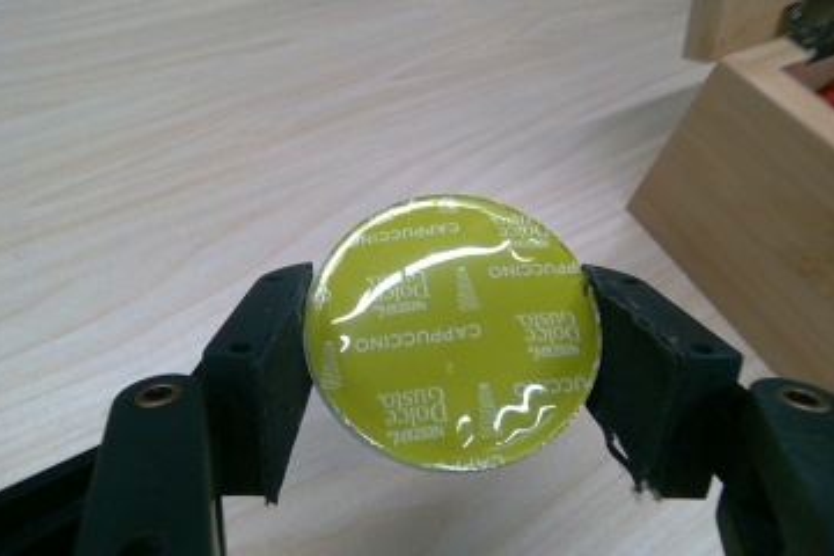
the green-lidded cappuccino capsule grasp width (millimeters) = 50
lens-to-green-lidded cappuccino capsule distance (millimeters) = 84
